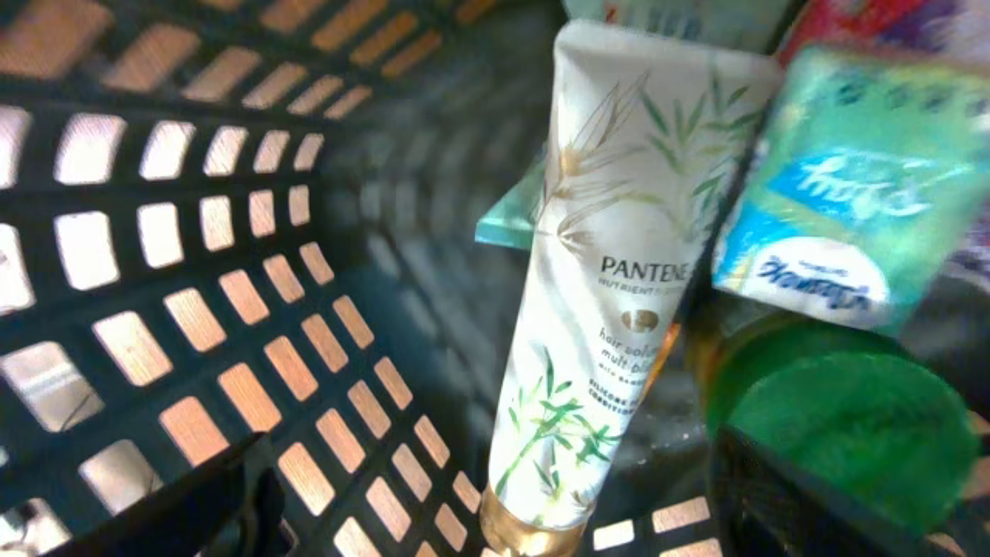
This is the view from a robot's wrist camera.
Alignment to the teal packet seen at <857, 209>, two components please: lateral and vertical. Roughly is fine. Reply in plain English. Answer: 10 cm to the right and 3 cm up.
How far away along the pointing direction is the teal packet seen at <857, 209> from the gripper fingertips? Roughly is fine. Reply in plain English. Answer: That'd be 5 cm.
